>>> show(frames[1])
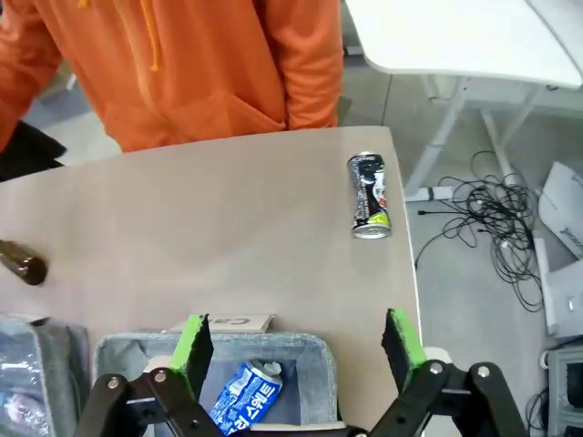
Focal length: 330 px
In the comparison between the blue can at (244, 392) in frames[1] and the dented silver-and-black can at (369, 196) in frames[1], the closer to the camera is the blue can.
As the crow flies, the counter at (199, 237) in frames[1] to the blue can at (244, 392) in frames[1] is 227mm.
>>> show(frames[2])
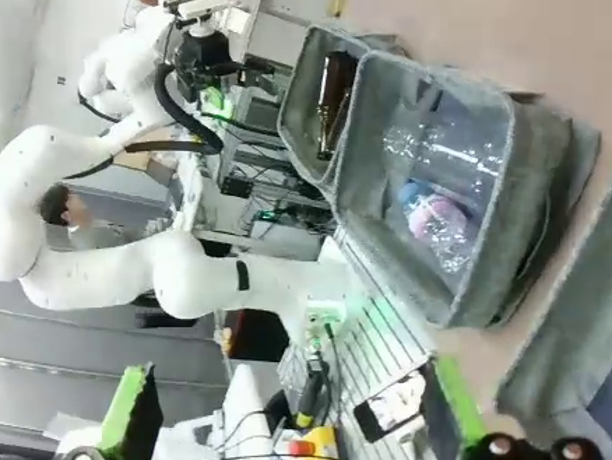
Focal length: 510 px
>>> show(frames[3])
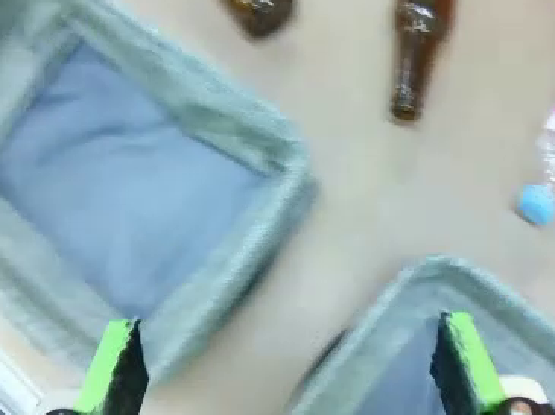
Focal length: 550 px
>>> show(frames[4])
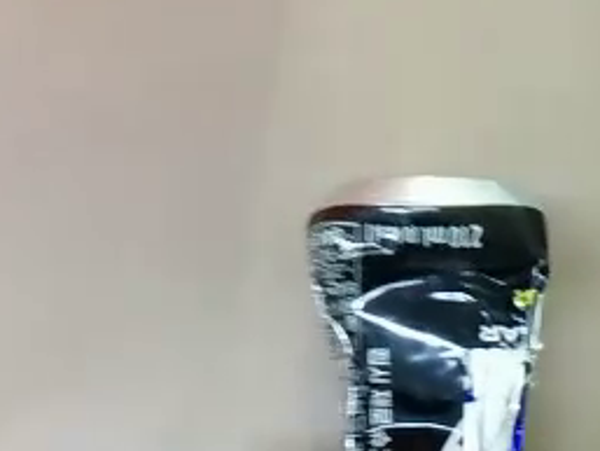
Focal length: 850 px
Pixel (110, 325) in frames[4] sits 208mm from the camera.
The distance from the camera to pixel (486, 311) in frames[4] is 151mm.
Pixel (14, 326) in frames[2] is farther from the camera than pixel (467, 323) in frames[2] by 3017mm.
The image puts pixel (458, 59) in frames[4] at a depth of 210mm.
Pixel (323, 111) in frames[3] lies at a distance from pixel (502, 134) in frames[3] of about 158mm.
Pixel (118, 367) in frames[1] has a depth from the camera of 371mm.
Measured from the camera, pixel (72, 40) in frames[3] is 467mm away.
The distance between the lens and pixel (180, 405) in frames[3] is 411mm.
